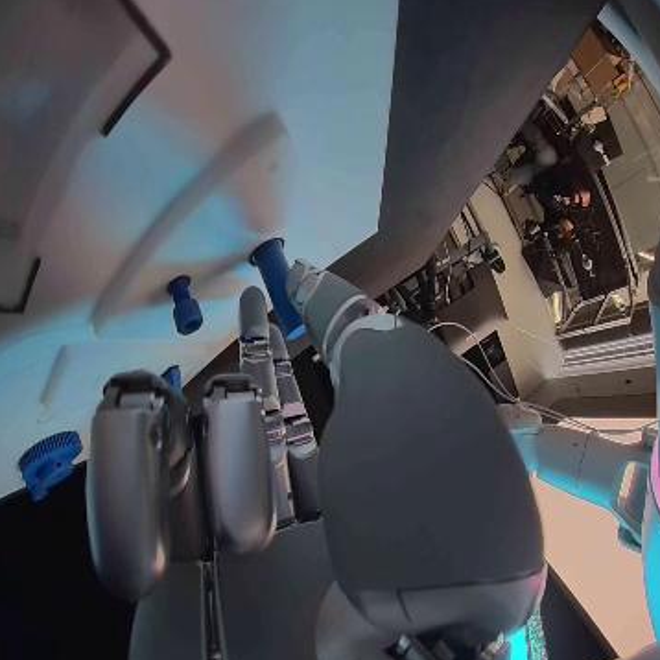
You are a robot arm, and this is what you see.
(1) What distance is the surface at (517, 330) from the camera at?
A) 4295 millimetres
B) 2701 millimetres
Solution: B) 2701 millimetres
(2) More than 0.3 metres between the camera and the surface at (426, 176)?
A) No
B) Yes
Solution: A) No
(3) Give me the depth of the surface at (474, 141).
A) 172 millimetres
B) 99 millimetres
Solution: A) 172 millimetres
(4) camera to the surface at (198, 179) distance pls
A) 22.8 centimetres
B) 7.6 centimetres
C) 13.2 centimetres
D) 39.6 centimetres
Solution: B) 7.6 centimetres
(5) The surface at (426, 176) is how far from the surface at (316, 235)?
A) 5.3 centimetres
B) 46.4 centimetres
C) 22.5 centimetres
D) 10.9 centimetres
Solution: D) 10.9 centimetres
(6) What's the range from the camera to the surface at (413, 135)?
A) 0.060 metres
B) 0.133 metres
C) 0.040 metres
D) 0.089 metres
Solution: B) 0.133 metres
